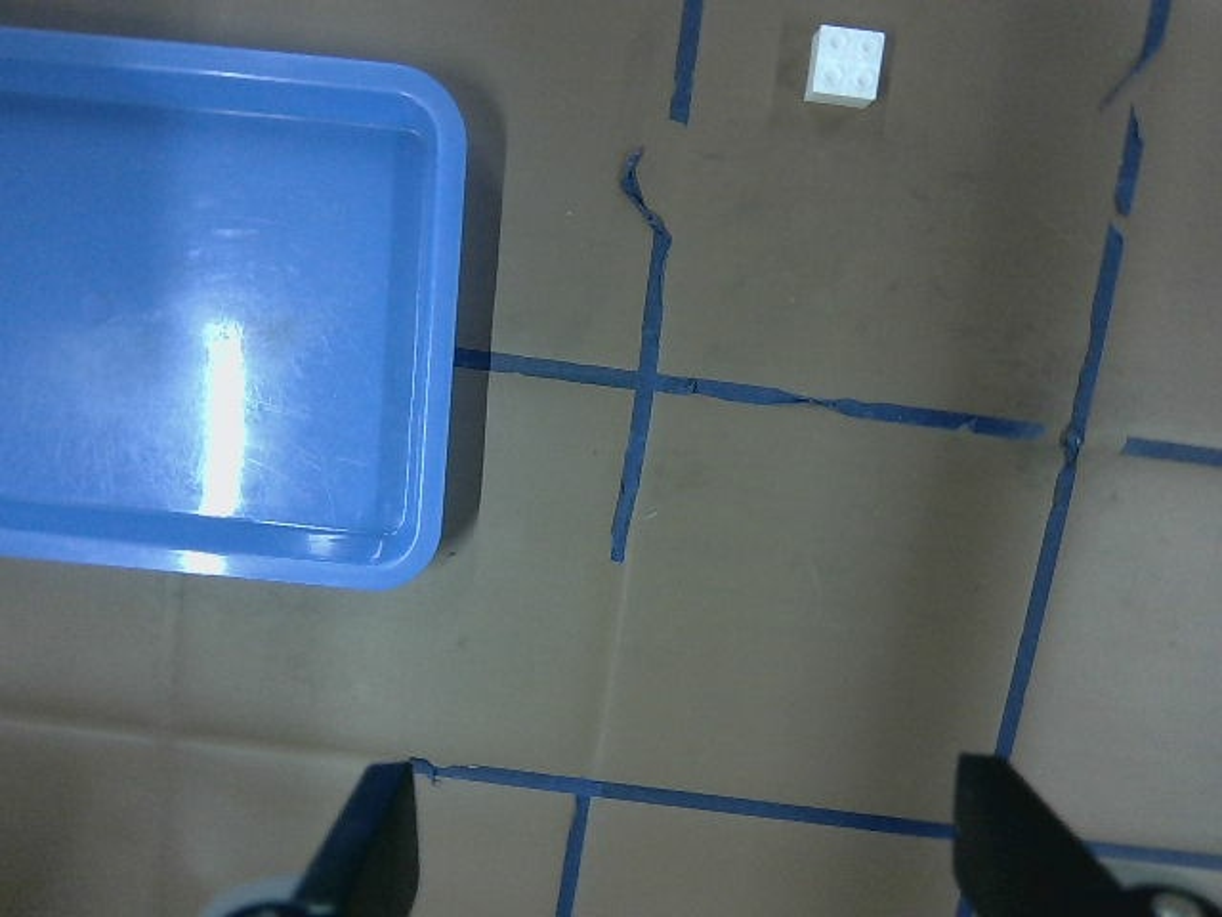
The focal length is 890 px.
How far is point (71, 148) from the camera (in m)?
0.46
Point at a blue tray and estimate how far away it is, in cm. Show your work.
Position in the image: (231, 224)
Edges: (200, 572), (236, 50)
Size in pixels = sqrt((236 - 200)^2 + (572 - 50)^2) = 523 px
Physical size: about 26.0 cm
Depth = focal length * physical size / size in pixels = 890 * 26.0 / 523 = 44.2 cm
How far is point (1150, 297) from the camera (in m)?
0.47
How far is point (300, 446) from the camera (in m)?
0.48
